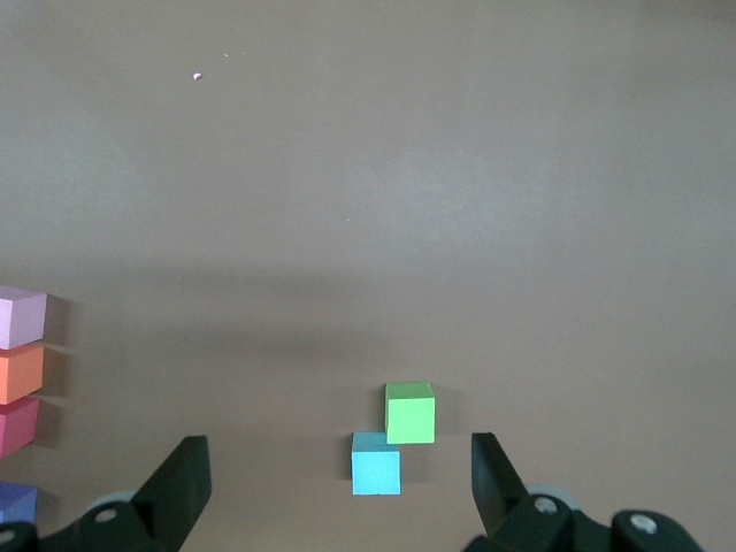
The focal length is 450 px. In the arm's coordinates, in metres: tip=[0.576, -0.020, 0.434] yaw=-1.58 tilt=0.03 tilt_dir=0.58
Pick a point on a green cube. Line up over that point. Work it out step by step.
Green cube: pixel (409, 401)
Where the gripper would land: (365, 292)
Error right in the image ≈ 0.055 m
Error up in the image ≈ -0.131 m
Image right, in the arm's axes = (cos(yaw), sin(yaw)) = (cos(-1.58), sin(-1.58)) = (-0.009, -1.000)
Image up, in the arm's axes = (-sin(yaw), cos(yaw)) = (1.000, -0.009)
Move = error right × image right + error up × image up = 0.055 × (-0.009, -1.000) + (-0.131) × (1.000, -0.009) = (-0.131, -0.054) m
Target = tip + move = (0.576, -0.020) + (-0.131, -0.054) = (0.445, -0.074) m
Distance to move = √((-0.131)² + (-0.054)²) = 0.142 m
Lined up to begin with (within 0.02 m)? 0.142 ≥ 0.02, so no
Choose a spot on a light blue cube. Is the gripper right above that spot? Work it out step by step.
Light blue cube: pixel (376, 459)
Where the gripper would land: (365, 292)
Error right in the image ≈ 0.012 m
Error up in the image ≈ -0.208 m
Image right, in the arm's axes = (cos(yaw), sin(yaw)) = (cos(-1.58), sin(-1.58)) = (-0.009, -1.000)
Image up, in the arm's axes = (-sin(yaw), cos(yaw)) = (1.000, -0.009)
Move = error right × image right + error up × image up = 0.012 × (-0.009, -1.000) + (-0.208) × (1.000, -0.009) = (-0.208, -0.010) m
Target = tip + move = (0.576, -0.020) + (-0.208, -0.010) = (0.368, -0.030) m
Distance to move = √((-0.208)² + (-0.010)²) = 0.208 m
Lined up (within 0.02 m)? 0.208 ≥ 0.02, so no
